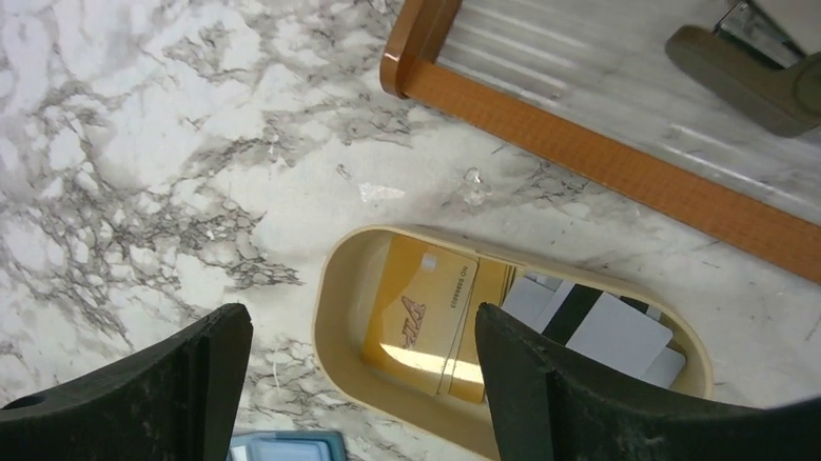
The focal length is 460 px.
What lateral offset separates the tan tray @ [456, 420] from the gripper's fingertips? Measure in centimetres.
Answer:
5.0 cm right
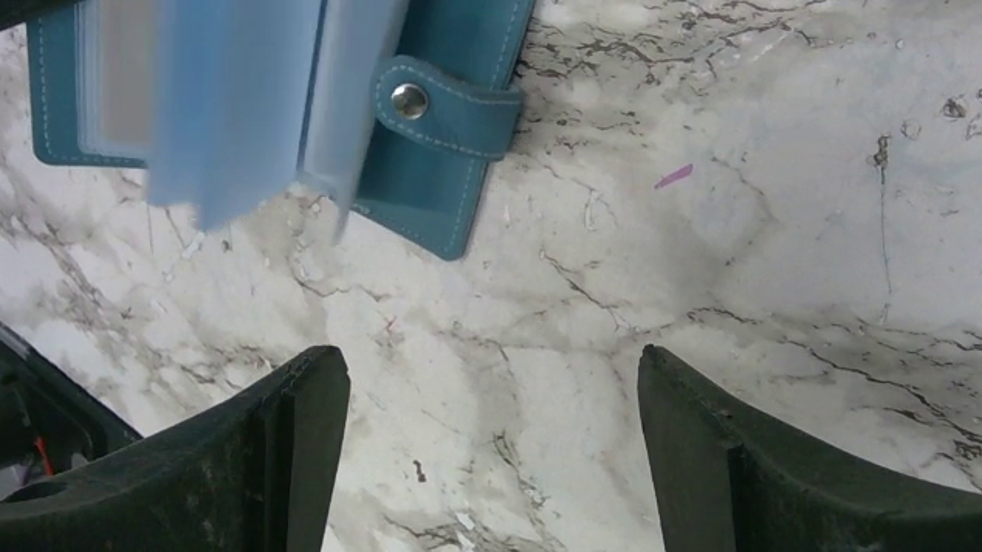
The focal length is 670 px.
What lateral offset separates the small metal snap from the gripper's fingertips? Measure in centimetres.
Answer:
2.4 cm left
